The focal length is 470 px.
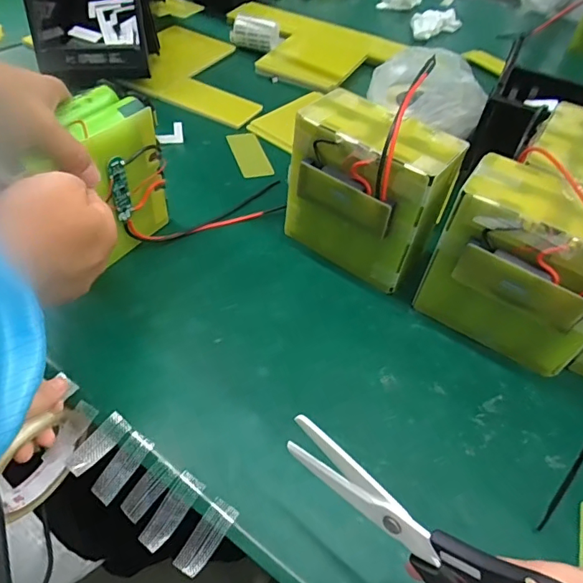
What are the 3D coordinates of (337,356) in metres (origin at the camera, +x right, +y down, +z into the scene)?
(0.041, 0.058, 0.423)

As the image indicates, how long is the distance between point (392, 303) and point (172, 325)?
0.21 m

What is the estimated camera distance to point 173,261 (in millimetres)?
472

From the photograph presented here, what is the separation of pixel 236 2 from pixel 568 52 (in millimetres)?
630

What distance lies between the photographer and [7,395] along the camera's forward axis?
8.00 inches

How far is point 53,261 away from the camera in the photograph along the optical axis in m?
0.28

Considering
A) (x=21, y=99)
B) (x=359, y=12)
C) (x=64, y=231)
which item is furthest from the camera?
(x=359, y=12)

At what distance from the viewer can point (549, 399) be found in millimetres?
406

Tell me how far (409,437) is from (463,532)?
0.241 feet

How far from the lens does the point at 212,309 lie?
440 mm

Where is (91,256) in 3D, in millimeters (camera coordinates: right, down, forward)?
(-132, -23, 310)

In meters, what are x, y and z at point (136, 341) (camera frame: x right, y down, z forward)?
(-0.135, 0.043, 0.412)

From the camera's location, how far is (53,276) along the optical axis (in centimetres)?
28.4

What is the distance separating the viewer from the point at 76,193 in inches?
11.64

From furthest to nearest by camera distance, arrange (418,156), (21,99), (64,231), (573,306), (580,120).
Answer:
(580,120) > (418,156) > (573,306) > (21,99) > (64,231)

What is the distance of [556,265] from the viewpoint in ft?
1.15

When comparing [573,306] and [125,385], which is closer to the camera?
[573,306]

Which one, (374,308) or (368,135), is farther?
(374,308)

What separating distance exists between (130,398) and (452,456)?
0.26m

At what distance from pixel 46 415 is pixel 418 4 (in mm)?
1011

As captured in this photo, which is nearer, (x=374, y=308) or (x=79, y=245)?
(x=79, y=245)

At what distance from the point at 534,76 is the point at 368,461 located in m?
0.58

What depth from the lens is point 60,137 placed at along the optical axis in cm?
33.9
